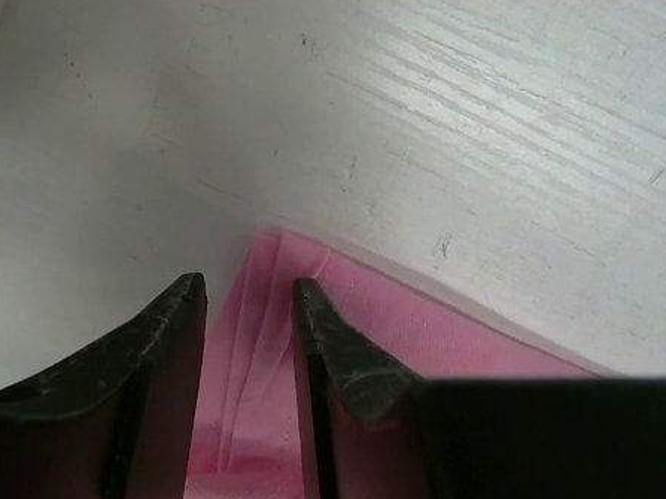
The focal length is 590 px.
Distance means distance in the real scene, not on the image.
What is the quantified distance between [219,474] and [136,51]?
124 millimetres

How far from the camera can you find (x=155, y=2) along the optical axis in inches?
5.53

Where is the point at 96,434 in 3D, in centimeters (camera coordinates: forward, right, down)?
(5.9, -2.5, 1.9)

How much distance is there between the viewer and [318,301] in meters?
0.12

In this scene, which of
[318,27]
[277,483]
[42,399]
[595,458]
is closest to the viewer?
[595,458]

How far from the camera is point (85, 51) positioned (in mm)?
144

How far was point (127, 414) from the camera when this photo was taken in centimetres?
7.2

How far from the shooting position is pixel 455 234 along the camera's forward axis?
160mm

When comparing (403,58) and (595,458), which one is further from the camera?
(403,58)

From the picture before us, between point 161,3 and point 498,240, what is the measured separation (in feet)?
0.35

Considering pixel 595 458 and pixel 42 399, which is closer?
pixel 595 458

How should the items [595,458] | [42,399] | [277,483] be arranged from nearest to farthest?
[595,458]
[42,399]
[277,483]

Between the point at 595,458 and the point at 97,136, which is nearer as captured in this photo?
the point at 595,458

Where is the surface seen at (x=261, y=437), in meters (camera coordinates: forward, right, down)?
(0.177, -0.022, 0.056)

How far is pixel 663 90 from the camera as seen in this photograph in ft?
0.49

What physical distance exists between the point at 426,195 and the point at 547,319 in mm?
49

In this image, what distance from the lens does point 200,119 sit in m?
0.15

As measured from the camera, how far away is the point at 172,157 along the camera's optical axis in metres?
0.15

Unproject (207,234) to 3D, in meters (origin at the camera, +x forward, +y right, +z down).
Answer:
(0.159, -0.035, -0.004)

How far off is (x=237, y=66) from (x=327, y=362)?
8.8 cm

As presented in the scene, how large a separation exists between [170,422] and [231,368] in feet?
0.23

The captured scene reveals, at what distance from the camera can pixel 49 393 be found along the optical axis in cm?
7.2

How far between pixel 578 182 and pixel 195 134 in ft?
0.33
